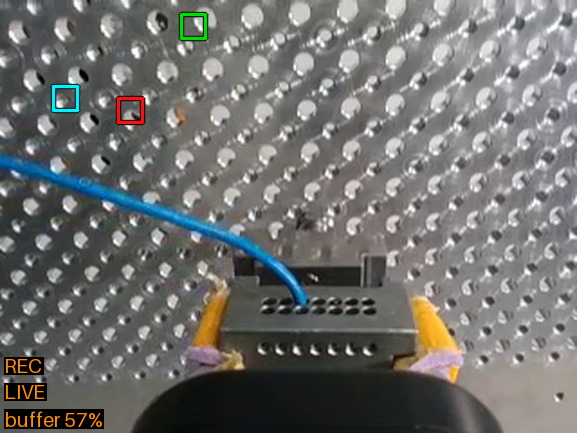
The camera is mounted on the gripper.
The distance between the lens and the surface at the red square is 25.4 centimetres.
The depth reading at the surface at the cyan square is 25.6 centimetres.
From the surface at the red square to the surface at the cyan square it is 3.0 centimetres.
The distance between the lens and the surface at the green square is 23.6 centimetres.
